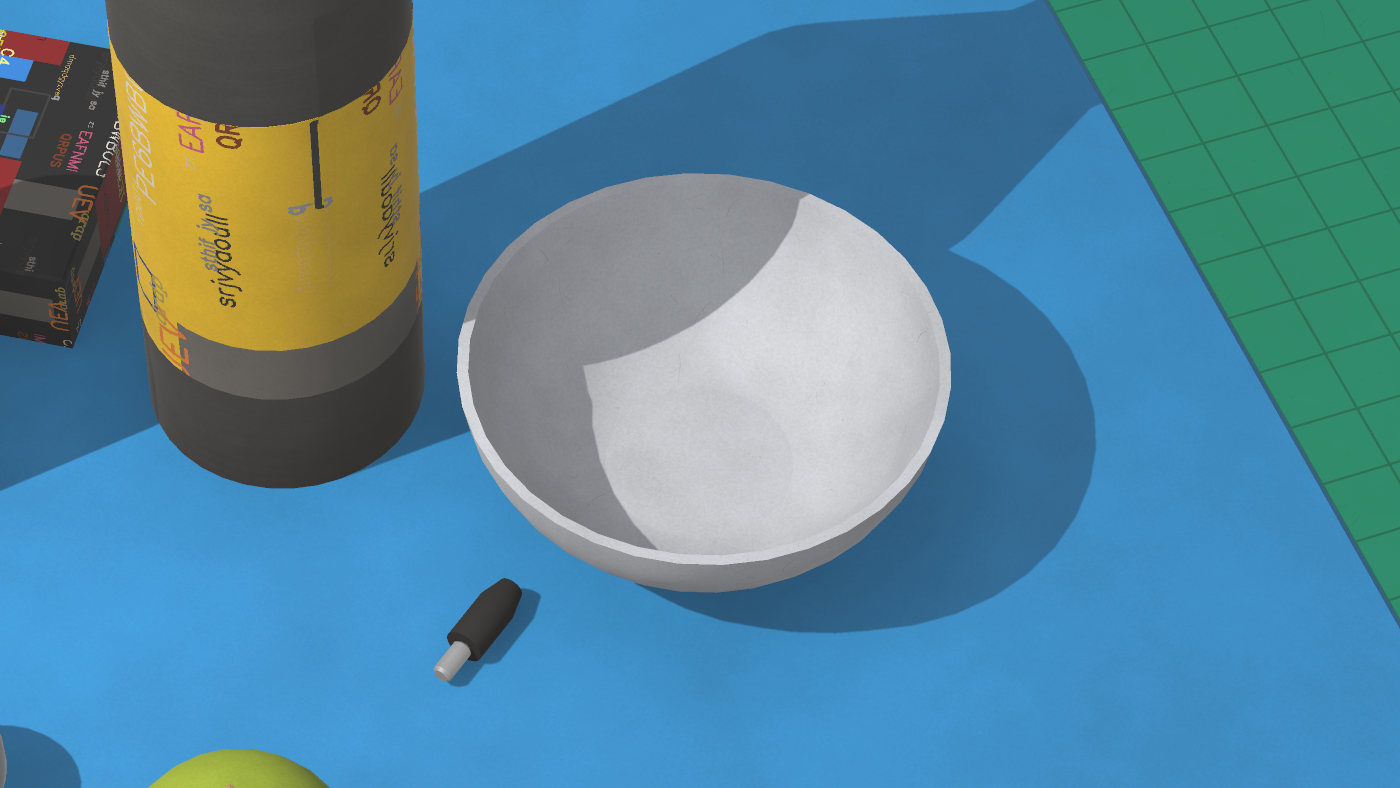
How far away does the bowl at x=703, y=380 sit from the point where this was shot?
A) 122.9 centimetres B) 200.7 centimetres
Answer: A) 122.9 centimetres
which one closer to camera, point x=318, y=359 or point x=1370, y=414?
A) point x=318, y=359 B) point x=1370, y=414
Answer: A) point x=318, y=359
For this image, determine the depth of point x=132, y=742.
A) 115.7 centimetres B) 335.8 centimetres C) 235.4 centimetres D) 165.1 centimetres
Answer: A) 115.7 centimetres
What's the distance from my viewpoint to point x=950, y=123?
A) 477.5 centimetres B) 67.4 centimetres C) 248.6 centimetres D) 129.4 centimetres
Answer: D) 129.4 centimetres
The plug at x=479, y=627 is less than 60 centimetres from camera, true?
A) No B) Yes
Answer: A) No
Report the depth value at point x=221, y=400.
A) 118.1 centimetres B) 690.2 centimetres C) 212.7 centimetres D) 383.2 centimetres
Answer: A) 118.1 centimetres
Camera distance of point x=699, y=773?
A) 180.2 centimetres B) 437.3 centimetres C) 280.7 centimetres D) 115.7 centimetres
Answer: D) 115.7 centimetres
